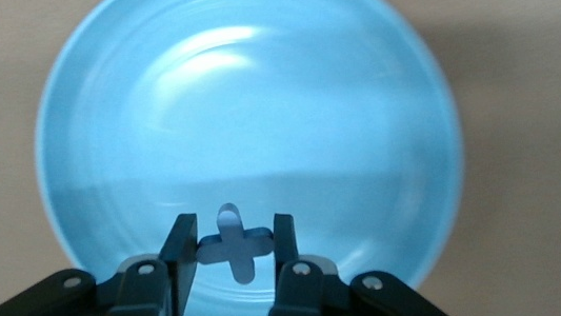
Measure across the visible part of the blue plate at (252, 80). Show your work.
True span ≈ 19.2 cm
Opposite edges: (39, 113), (457, 120)
Span in pixels = √((457 − 39)² + (120 − 113)²) = 418 px
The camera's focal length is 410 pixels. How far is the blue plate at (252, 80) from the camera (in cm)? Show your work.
Depth = focal length × true span ÷ span in pixels = 410 × 19.2 ÷ 418 = 18.8 cm
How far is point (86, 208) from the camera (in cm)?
21.6
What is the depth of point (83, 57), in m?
0.20
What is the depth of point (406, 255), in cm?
19.6
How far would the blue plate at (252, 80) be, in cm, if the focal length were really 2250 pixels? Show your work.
Depth = focal length × true span ÷ span in pixels = 2250 × 19.2 ÷ 418 = 103.3 cm
